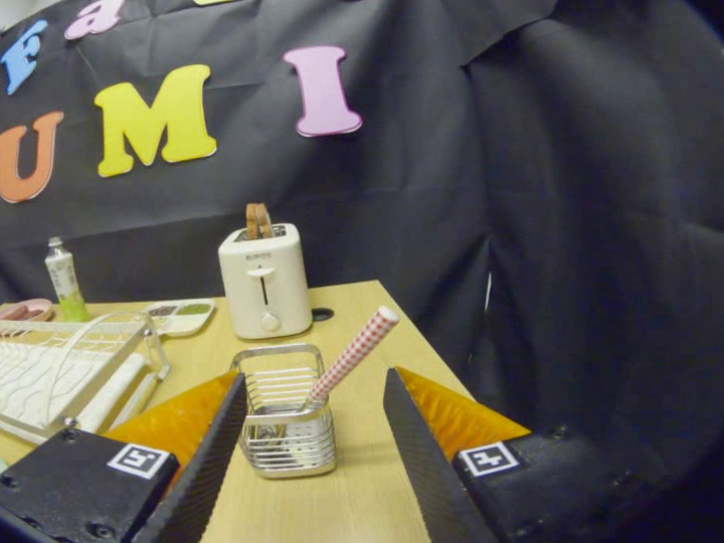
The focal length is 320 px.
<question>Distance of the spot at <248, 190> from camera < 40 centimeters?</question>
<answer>nope</answer>
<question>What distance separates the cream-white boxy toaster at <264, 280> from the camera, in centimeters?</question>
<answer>Somewhere near 44.0 centimeters.</answer>
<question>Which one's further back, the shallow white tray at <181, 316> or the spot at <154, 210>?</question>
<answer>It would be the spot at <154, 210>.</answer>
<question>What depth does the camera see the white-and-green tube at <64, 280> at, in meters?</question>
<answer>Looks like 0.436 meters.</answer>
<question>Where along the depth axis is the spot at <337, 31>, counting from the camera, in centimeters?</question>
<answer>That's 65.0 centimeters.</answer>
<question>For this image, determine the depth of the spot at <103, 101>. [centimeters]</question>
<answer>Around 54.4 centimeters.</answer>
